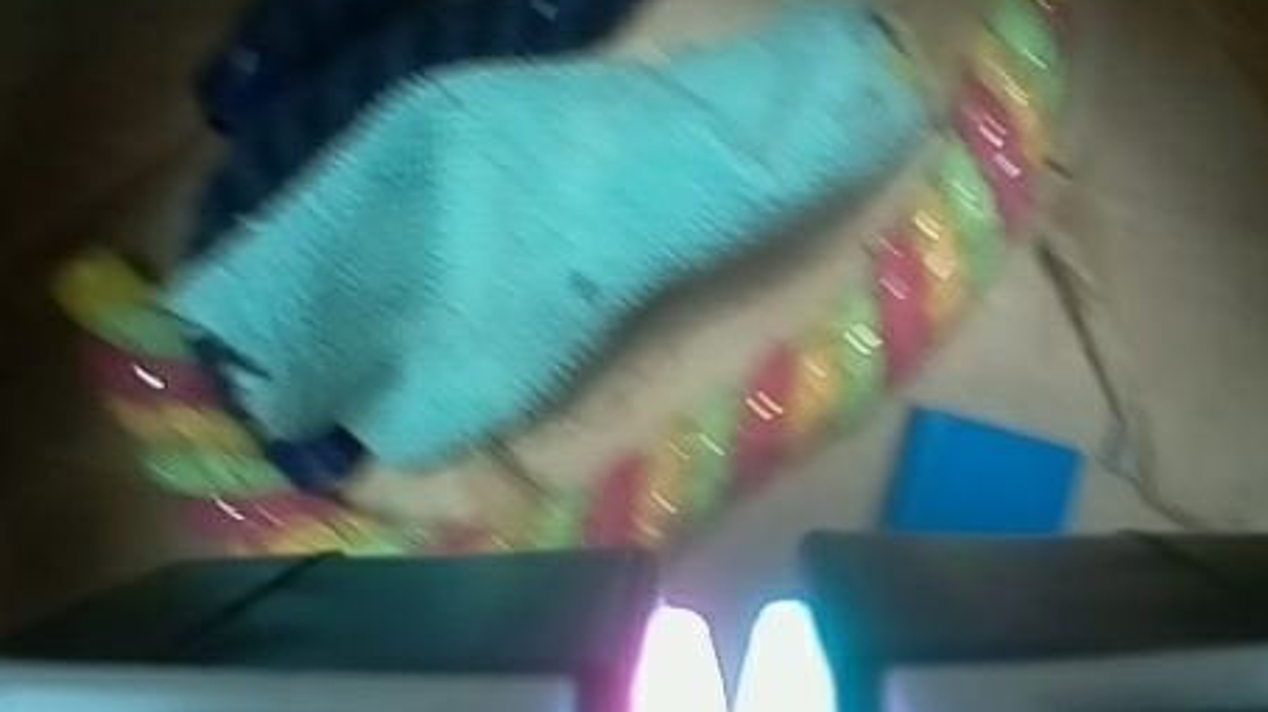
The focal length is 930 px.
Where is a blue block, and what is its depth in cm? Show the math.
Position in the image: (970, 473)
Endpoints: (899, 465), (1067, 507)
Size in pixels = √((1067 - 899)² + (507 - 465)²) = 173 px
Actual size ≈ 3.3 cm
Depth = focal length × actual size / size in pixels = 930 × 3.3 / 173 = 17.7 cm
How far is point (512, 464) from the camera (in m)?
0.17
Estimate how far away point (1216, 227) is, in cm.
17.8
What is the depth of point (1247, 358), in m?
0.18
